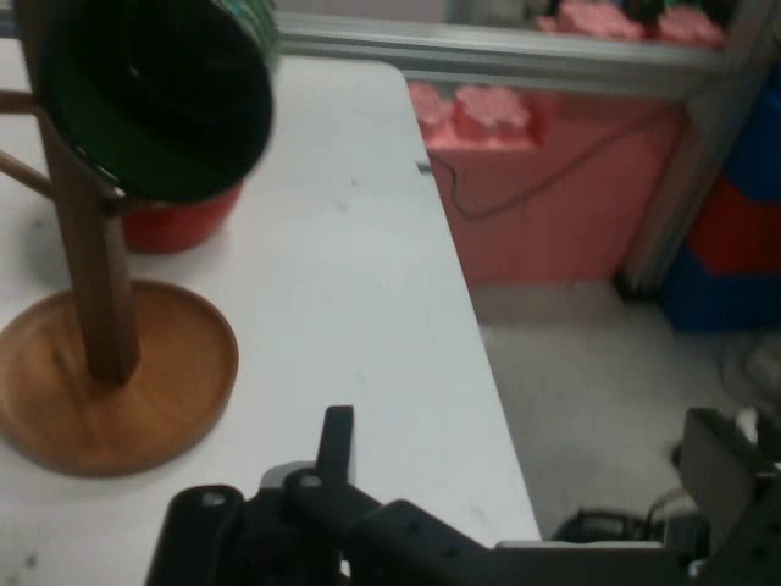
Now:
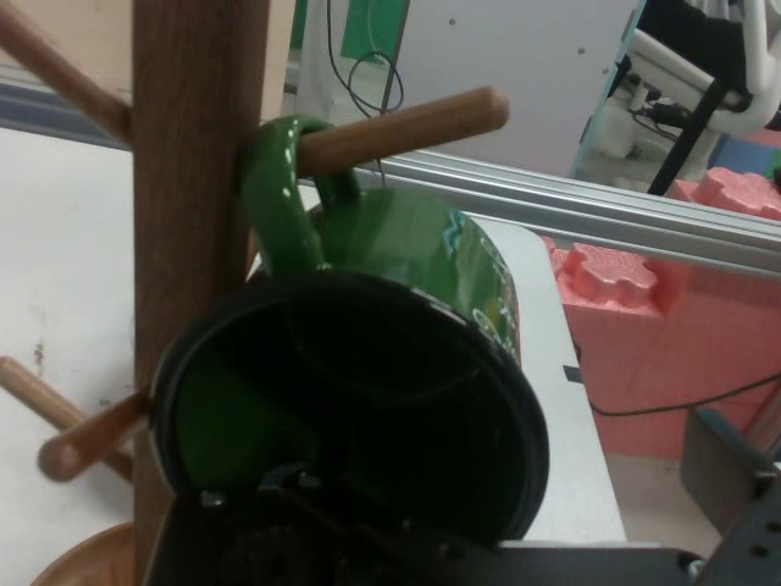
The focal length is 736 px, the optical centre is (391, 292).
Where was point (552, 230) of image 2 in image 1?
[429, 74]
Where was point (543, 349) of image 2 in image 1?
[399, 153]
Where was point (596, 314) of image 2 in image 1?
[481, 154]
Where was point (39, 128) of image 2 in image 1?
out of view
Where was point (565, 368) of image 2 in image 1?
[418, 164]
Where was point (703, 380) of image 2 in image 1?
[584, 202]
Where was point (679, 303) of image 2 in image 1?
[551, 132]
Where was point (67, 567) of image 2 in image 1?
[21, 318]
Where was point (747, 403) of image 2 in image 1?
[626, 218]
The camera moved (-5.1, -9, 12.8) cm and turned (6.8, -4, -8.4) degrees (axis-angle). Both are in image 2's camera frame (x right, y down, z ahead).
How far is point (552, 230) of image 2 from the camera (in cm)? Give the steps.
In image 1: (429, 74)
Lens distortion: small
Corrected for the turn = (429, 74) rotated by (-6.8, 4, 8.4) degrees = (504, 176)
Parallax in y = 176 - 230 = -54 px
Pixels from centre = 176 - 292 = -116 px
Depth = (focal length × move down - pixels from centre × move ahead) / parallax = (736 × (-9) - (-116) × 12.8) / (-54) = (-6624 - (-1484.8)) / (-54) = -5139.2 / (-54) = 95.2 cm
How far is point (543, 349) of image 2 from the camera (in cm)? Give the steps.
In image 1: (399, 153)
Lens distortion: small
Corrected for the turn = (399, 153) rotated by (-6.8, 4, 8.4) degrees = (464, 248)
Parallax in y = 248 - 349 = -101 px
Pixels from centre = 248 - 292 = -44 px
Depth = (focal length × move down - pixels from centre × move ahead) / parallax = (736 × (-9) - (-44) × 12.8) / (-101) = (-6624 - (-563.2)) / (-101) = -6060.8 / (-101) = 60.0 cm
